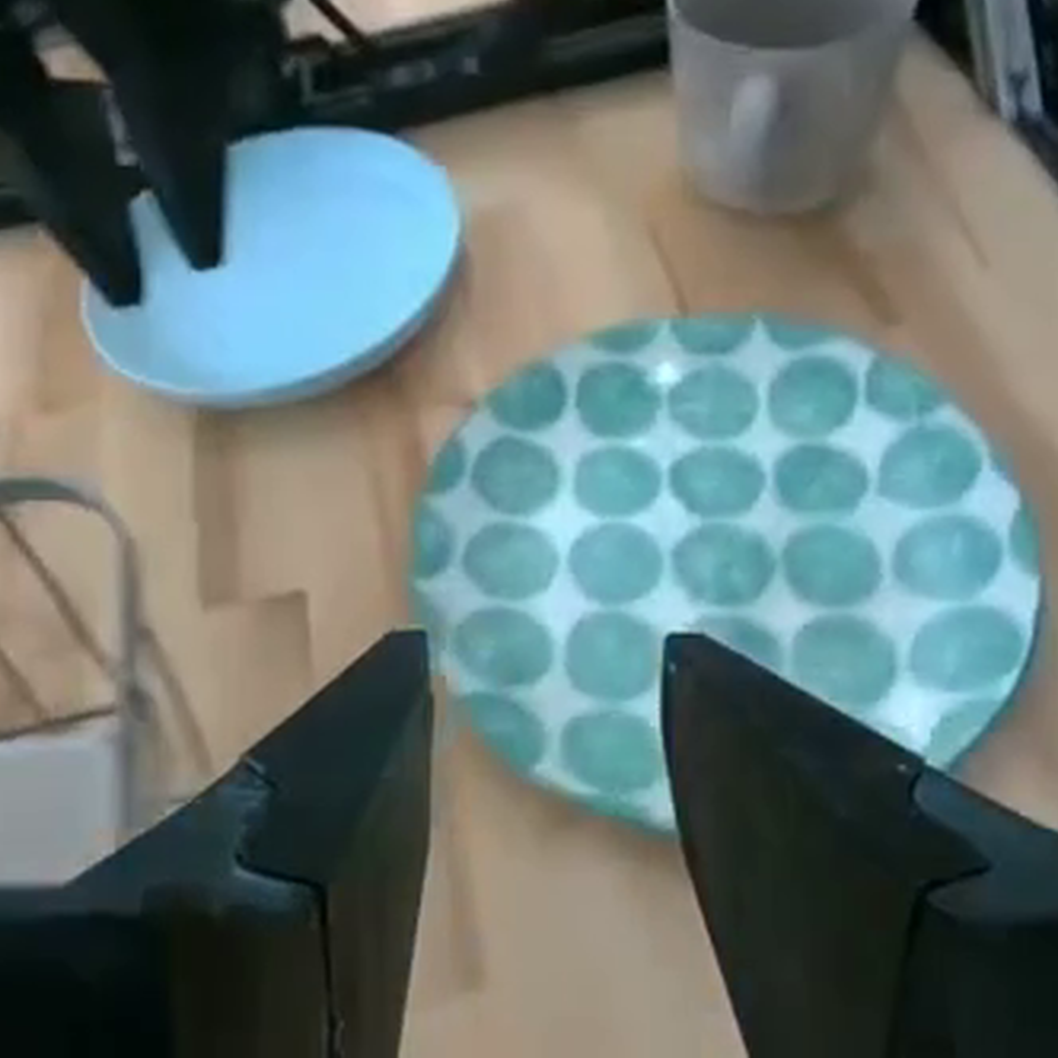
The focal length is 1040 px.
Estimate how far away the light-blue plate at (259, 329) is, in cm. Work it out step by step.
Actual span ≈ 18.3 cm
Edges: (107, 364), (448, 177)
Apparent span = sqrt((448 - 107)^2 + (364 - 177)^2) = 389 px
Depth = focal length * actual span / apparent span = 1040 * 18.3 / 389 = 48.9 cm
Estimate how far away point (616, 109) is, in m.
0.545
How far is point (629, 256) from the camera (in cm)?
48.0
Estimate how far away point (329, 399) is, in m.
0.456
